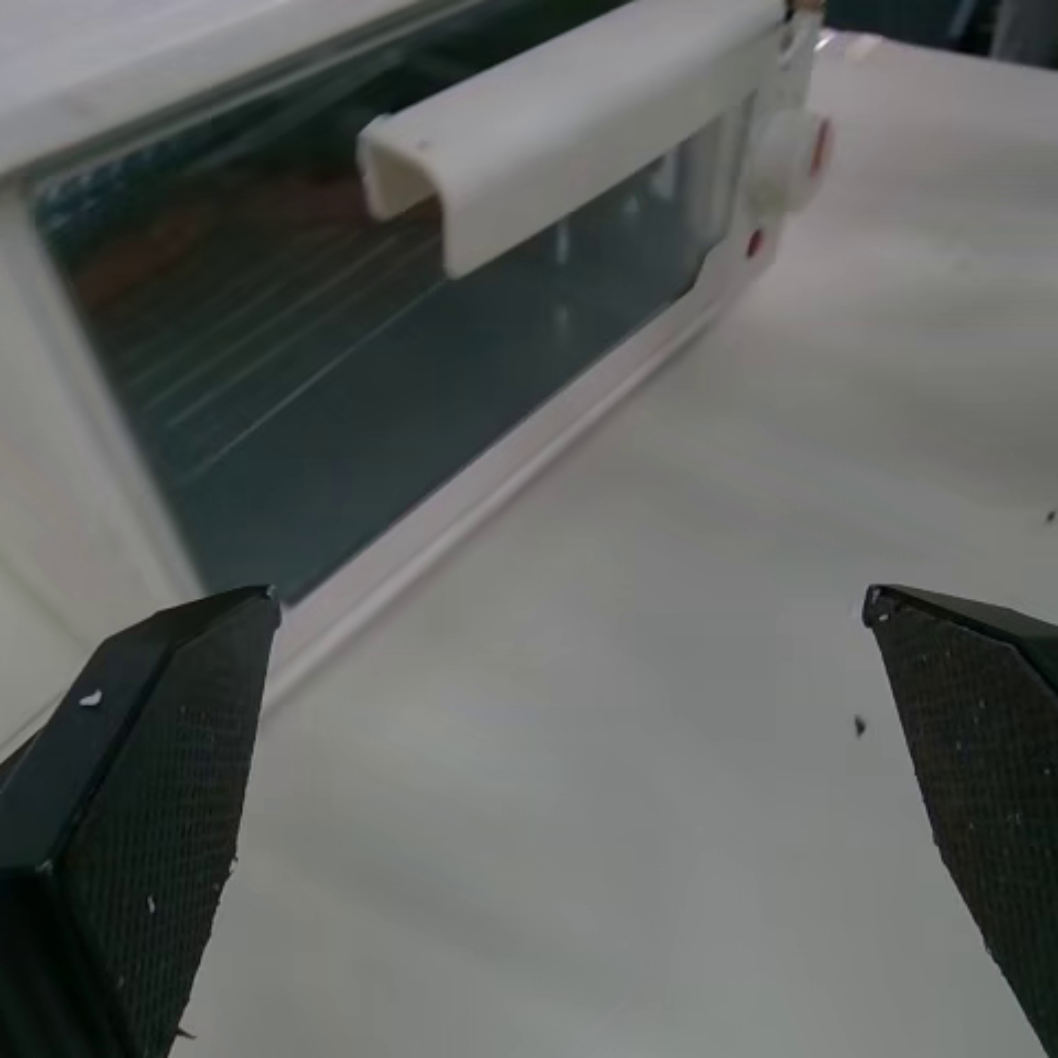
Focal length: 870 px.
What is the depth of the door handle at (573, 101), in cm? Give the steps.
Physical span: about 3.3 cm
Edges: (547, 43), (611, 186)
Span in pixels = sqrt((611 - 547)^2 + (186 - 43)^2) = 157 px
Depth = focal length * physical span / span in pixels = 870 * 3.3 / 157 = 18.3 cm
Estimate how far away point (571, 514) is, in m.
0.315
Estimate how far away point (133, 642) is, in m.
0.080
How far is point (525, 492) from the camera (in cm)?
32.3
